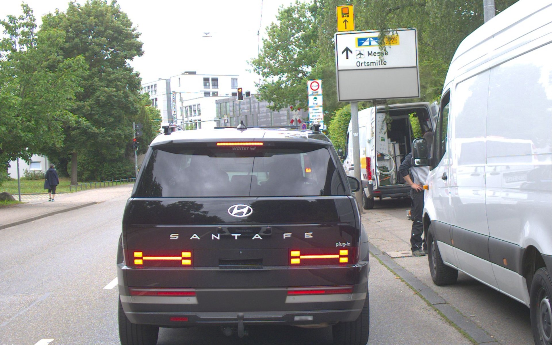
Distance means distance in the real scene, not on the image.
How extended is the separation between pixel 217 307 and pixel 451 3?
50.3 feet

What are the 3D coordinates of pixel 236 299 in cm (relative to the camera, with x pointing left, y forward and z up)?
(26, 667, -88)

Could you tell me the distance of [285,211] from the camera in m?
6.67

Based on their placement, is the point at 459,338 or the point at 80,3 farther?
the point at 80,3

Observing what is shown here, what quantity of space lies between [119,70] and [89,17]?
4.20 metres

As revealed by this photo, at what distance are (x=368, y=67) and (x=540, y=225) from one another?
1777 centimetres

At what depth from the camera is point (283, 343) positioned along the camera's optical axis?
283 inches

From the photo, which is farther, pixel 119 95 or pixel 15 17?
pixel 119 95

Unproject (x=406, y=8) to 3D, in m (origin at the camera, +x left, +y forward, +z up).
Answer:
(-3.55, 26.40, 4.28)

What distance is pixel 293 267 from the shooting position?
6.65 m

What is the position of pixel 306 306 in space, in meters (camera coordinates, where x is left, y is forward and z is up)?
(-0.22, 6.69, -0.92)

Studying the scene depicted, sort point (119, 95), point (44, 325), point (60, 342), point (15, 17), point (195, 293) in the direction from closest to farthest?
point (195, 293), point (60, 342), point (44, 325), point (15, 17), point (119, 95)

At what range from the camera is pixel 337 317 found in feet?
21.9

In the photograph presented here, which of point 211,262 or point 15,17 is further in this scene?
point 15,17

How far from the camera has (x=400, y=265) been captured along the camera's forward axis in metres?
13.3

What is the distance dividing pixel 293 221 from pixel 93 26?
55.0 metres

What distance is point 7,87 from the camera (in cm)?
3357

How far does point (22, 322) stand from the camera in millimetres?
8983

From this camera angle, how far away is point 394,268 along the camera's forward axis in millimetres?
13114

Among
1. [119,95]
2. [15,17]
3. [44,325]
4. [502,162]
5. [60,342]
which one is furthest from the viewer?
[119,95]

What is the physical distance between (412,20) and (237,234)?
2050 centimetres

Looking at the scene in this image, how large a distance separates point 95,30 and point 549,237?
183 feet

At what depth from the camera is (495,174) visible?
7.83 meters
